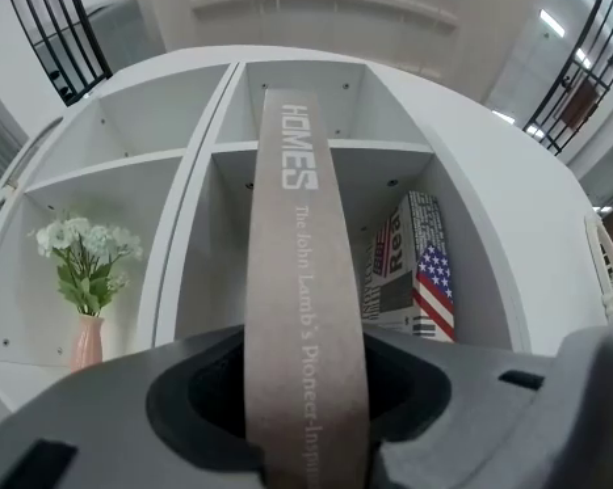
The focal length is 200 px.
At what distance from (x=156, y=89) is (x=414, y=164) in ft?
1.81

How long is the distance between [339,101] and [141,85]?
0.48 meters

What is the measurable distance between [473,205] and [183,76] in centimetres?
56.4

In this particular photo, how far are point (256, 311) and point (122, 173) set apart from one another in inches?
10.23

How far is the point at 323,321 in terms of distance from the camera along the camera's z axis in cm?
6.9

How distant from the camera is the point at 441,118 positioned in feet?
2.19

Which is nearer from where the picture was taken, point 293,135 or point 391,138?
point 293,135

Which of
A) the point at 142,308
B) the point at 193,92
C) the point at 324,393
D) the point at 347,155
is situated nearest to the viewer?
the point at 324,393

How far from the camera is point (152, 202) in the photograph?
232 millimetres

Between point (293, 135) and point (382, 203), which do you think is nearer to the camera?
point (293, 135)

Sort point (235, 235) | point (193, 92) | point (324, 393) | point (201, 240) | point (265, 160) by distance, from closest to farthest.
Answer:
1. point (324, 393)
2. point (265, 160)
3. point (201, 240)
4. point (235, 235)
5. point (193, 92)

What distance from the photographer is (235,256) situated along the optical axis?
0.27 meters

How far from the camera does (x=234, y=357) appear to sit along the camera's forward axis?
0.07 metres

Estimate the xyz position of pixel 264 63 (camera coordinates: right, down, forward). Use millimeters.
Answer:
(-81, -365, 302)

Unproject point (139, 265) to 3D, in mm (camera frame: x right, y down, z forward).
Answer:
(-303, 43, 294)

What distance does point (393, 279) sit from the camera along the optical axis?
224 millimetres

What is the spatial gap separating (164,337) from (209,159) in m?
0.16

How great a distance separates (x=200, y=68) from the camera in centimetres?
29.5

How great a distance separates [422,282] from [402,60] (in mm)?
5043

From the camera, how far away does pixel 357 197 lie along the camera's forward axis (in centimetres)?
26.1

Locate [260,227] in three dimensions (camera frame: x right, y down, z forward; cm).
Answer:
(-1.9, -0.7, 8.0)

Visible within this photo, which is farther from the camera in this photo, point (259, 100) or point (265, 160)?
point (259, 100)

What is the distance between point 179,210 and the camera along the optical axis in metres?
0.15
